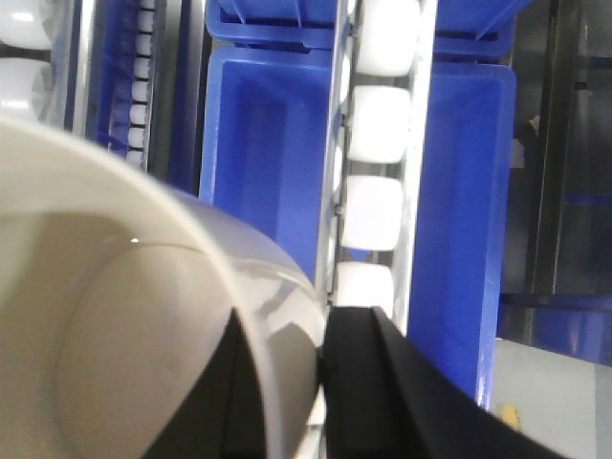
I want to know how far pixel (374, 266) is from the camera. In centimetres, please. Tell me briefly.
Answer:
Pixel (374, 266) appears at a camera distance of 19.1 cm.
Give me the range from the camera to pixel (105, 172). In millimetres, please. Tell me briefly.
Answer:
From the viewpoint of this photo, pixel (105, 172) is 115 mm away.
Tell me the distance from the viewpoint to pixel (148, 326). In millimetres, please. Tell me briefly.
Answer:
Seen from the camera, pixel (148, 326) lies at a depth of 164 mm.
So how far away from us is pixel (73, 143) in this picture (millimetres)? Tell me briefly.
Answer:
The range from the camera to pixel (73, 143) is 98 mm.
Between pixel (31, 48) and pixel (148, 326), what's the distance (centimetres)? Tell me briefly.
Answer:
Between pixel (31, 48) and pixel (148, 326), the distance is 11.6 cm.
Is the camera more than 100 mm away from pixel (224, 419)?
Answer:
no
